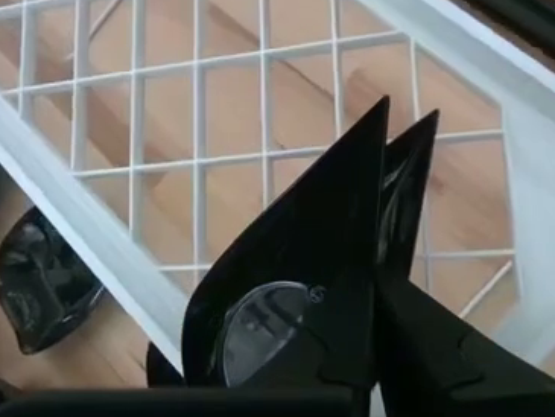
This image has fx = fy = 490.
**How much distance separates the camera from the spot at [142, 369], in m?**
0.33

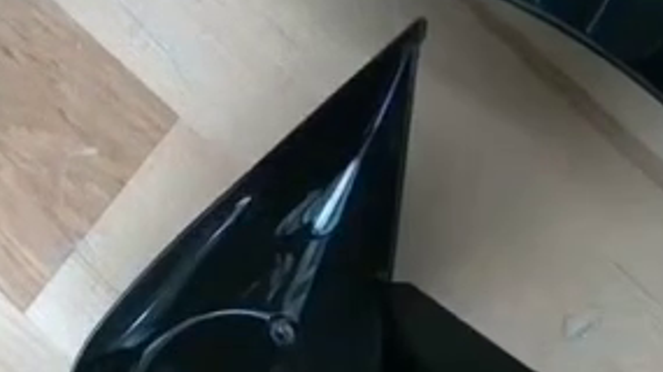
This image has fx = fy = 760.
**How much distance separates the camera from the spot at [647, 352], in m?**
0.11

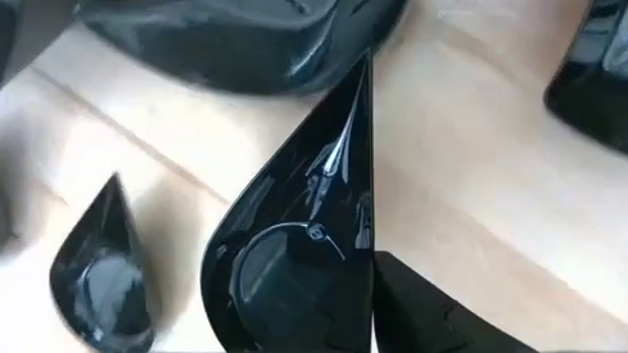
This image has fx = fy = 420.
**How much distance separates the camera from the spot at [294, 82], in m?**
0.13

